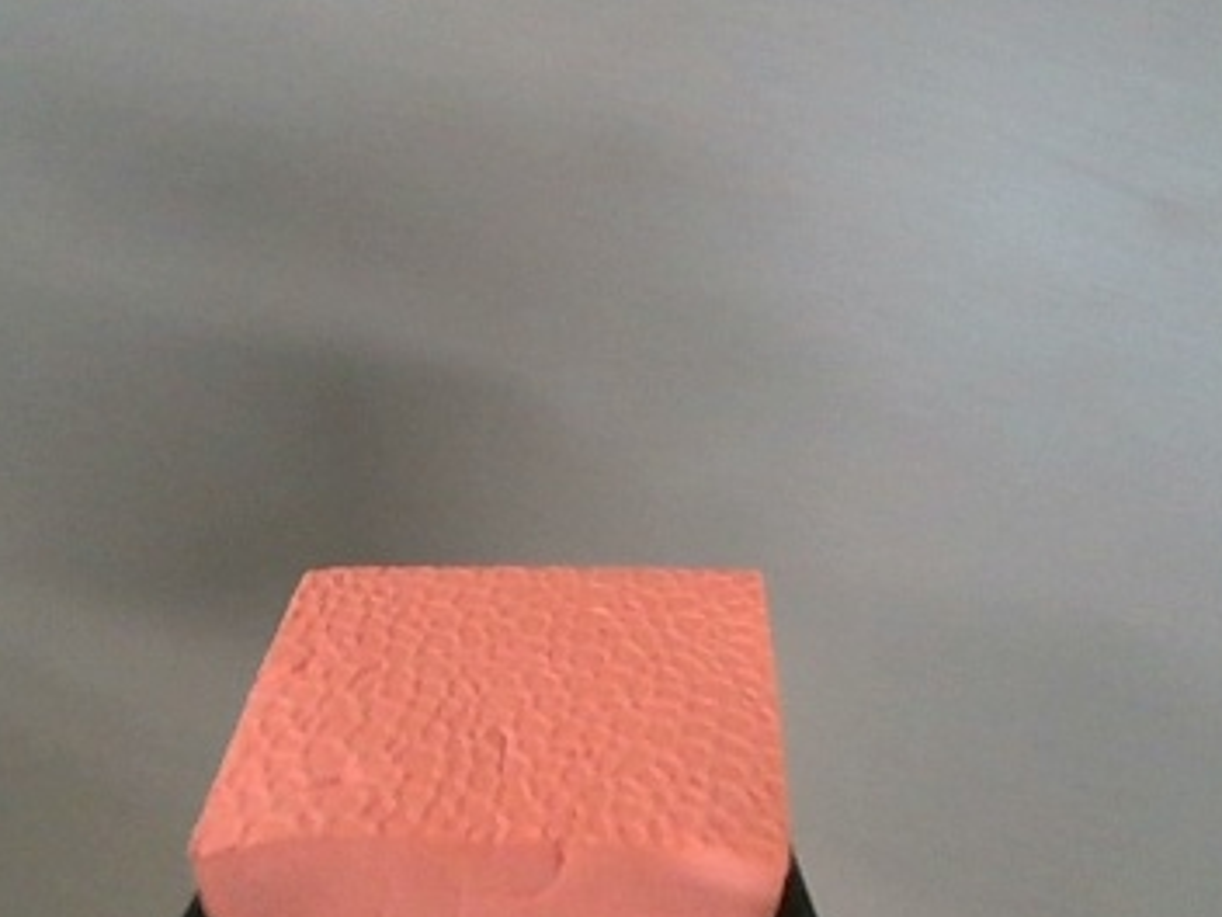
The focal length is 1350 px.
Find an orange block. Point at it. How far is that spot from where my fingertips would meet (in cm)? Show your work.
Where the fingertips would meet: at (513, 873), depth ≈ 16.4 cm
Orange block: at (491, 845), depth ≈ 11.9 cm
Ahead = object depth − fingertip depth = 11.9 − 16.4 = -4.5 cm
Right of the fingertips ≈ 0.1 cm
Down from the fingertips ≈ -1.9 cm
Straight-line distance = √(ahead² + right² + down²) = √((-4.5)² + 0.1² + (-1.9)²) = 4.9 cm
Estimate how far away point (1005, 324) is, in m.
0.305
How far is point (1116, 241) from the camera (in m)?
0.300
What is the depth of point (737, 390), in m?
0.313
